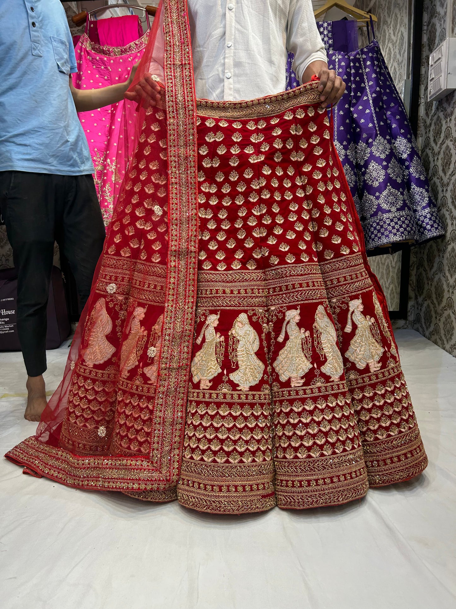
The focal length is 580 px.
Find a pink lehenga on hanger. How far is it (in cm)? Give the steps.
Position in the image: (101, 72)
Opposite edges: (104, 223), (112, 17)
Size in the image = √((112 − 104)² + (223 − 17)²) = 206 px
Physical size ≈ 80.3 cm
Depth = focal length × physical size / size in the image = 580 × 80.3 / 206 = 226.1 cm
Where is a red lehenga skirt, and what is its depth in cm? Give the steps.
Position in the image: (250, 332)
Opposite edges: (211, 509), (281, 95)
Size in the image = √((281 − 211)² + (509 − 95)²) = 420 px
Physical size ≈ 96.5 cm
Depth = focal length × physical size / size in the image = 580 × 96.5 / 420 = 133.3 cm
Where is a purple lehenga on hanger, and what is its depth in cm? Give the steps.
Position in the image: (378, 144)
Opposite edges: (340, 22), (407, 239)
Size in the image = √((407 − 340)² + (239 − 22)²) = 227 px
Physical size ≈ 86.4 cm
Depth = focal length × physical size / size in the image = 580 × 86.4 / 227 = 220.8 cm
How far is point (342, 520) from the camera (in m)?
1.256
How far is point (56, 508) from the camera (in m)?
1.315
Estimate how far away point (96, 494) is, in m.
1.350
